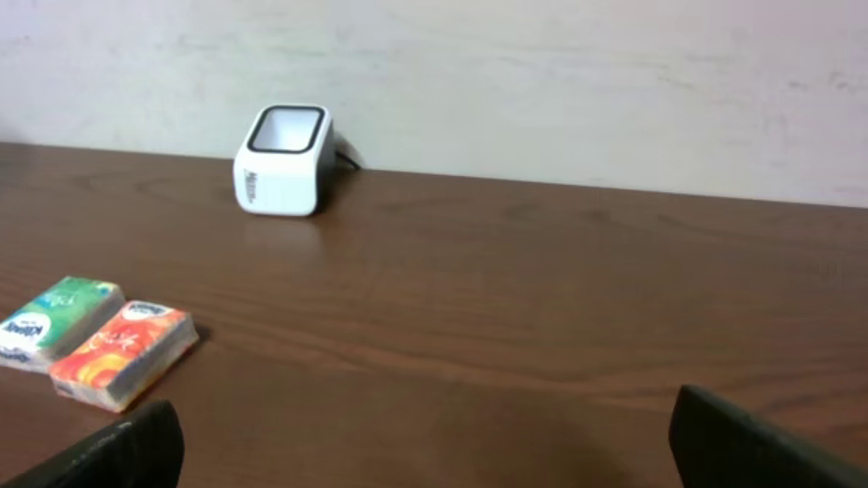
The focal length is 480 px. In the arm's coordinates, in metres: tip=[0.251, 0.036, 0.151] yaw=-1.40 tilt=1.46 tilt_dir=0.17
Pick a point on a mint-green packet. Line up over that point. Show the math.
Mint-green packet: at (55, 323)
Going straight down, the gripper lands: below the picture
Gap right in the picture ≈ -0.243 m
Gap up in the picture ≈ 0.188 m
Picture right, in the arm's axes = (cos(yaw), sin(yaw)) = (cos(-1.40), sin(-1.40)) = (0.170, -0.985)
Picture up, in the arm's axes = (-sin(yaw), cos(yaw)) = (0.985, 0.170)
Move = gap right * picture right + gap up * picture up = -0.243 * (0.170, -0.985) + 0.188 * (0.985, 0.170) = (0.144, 0.271) m
Target = tip + move = (0.251, 0.036) + (0.144, 0.271) = (0.395, 0.307) m
Distance to move = sqrt(0.144^2 + 0.271^2) = 0.307 m
Already lined up (within 0.02 m)? 0.307 >= 0.02, so no
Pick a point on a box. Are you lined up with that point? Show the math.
Box: at (147, 334)
Going straight down, the gripper lands: below the picture
Gap right in the picture ≈ -0.176 m
Gap up in the picture ≈ 0.178 m
Picture right, in the arm's axes = (cos(yaw), sin(yaw)) = (cos(-1.40), sin(-1.40)) = (0.170, -0.985)
Picture up, in the arm's axes = (-sin(yaw), cos(yaw)) = (0.985, 0.170)
Move = gap right * picture right + gap up * picture up = -0.176 * (0.170, -0.985) + 0.178 * (0.985, 0.170) = (0.145, 0.204) m
Target = tip + move = (0.251, 0.036) + (0.145, 0.204) = (0.396, 0.240) m
Distance to move = sqrt(0.145^2 + 0.204^2) = 0.250 m
Lined up (within 0.02 m)? 0.250 >= 0.02, so no
